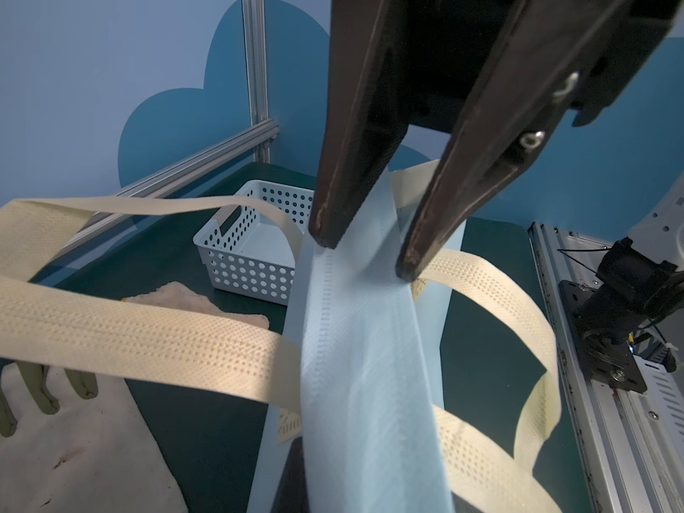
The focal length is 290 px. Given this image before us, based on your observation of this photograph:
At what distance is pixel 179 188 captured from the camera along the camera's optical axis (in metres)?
0.556

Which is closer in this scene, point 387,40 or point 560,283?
point 387,40

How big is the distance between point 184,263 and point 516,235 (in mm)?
672

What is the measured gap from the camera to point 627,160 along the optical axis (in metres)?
0.605

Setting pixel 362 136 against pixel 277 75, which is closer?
pixel 362 136

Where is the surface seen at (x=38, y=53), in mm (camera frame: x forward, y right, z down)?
(336, -362, -227)

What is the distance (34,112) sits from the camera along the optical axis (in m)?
0.342

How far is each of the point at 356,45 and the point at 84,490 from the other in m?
0.356

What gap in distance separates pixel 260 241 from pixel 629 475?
21.89 inches

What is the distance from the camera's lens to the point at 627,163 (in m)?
0.607

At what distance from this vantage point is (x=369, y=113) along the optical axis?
0.097 meters

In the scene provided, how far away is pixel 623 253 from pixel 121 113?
2.447ft

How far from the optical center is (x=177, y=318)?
79 mm

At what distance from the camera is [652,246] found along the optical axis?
1.277 ft

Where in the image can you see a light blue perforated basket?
(255, 249)

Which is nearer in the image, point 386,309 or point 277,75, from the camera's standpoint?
point 386,309

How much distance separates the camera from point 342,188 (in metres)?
0.090

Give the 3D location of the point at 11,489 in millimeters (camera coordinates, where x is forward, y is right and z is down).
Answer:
(208, -279, 183)
